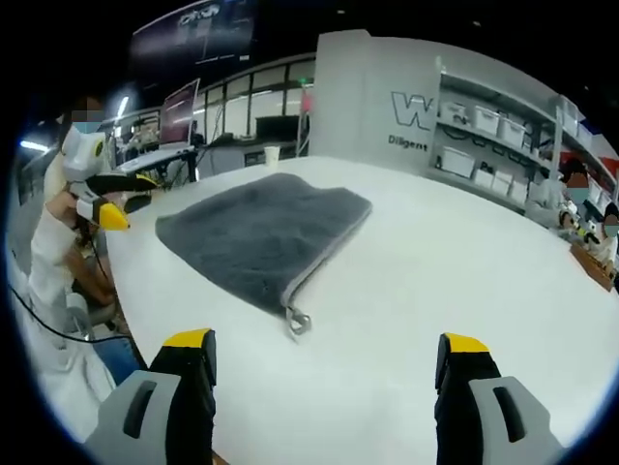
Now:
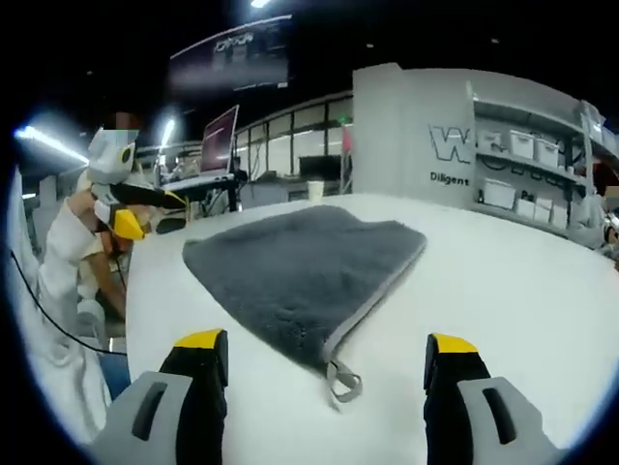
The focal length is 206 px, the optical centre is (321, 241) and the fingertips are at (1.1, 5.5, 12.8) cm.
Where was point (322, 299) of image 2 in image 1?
[279, 261]
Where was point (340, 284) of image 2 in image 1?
[294, 247]
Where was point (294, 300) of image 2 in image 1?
[258, 262]
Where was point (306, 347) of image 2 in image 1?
[268, 296]
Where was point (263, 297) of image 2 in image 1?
[232, 262]
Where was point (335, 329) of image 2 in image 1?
[290, 283]
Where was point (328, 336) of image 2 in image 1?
[285, 288]
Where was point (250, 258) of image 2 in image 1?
[218, 228]
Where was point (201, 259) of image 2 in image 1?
[174, 233]
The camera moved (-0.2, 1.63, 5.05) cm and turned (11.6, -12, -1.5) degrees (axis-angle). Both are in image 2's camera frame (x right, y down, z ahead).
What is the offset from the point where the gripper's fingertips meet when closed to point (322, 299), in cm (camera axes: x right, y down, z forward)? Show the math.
Same point in image 1: (279, 261)
Lens distortion: small
Corrected for the turn = (279, 261) rotated by (-11.6, 12, 1.5) degrees = (321, 303)
Shift in y = 303 - 299 = 4 px, too small to triangulate
Estimated depth ≈ 19.0 cm
Right of the camera ≈ 0.1 cm
Down from the camera ≈ 5.6 cm
From the fingertips = (right, down, depth) - fingertips = (0.1, 5.6, 19.0) - (1.1, 5.5, 12.8) = (-1.0, 0.1, 6.2) cm
Would closing now pinch that exact spot? no
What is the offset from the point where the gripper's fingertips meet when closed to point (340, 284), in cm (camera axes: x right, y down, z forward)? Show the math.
Same point in image 1: (294, 247)
Lens distortion: small
Corrected for the turn = (294, 247) rotated by (-11.6, 12, 1.5) degrees = (337, 289)
Shift in y = 289 - 284 = 5 px, too small to triangulate
Estimated depth ≈ 21.9 cm
Right of the camera ≈ 2.1 cm
Down from the camera ≈ 4.7 cm
From the fingertips = (right, down, depth) - fingertips = (2.1, 4.7, 21.9) - (1.1, 5.5, 12.8) = (1.0, -0.8, 9.1) cm
Would closing now pinch that exact spot? no
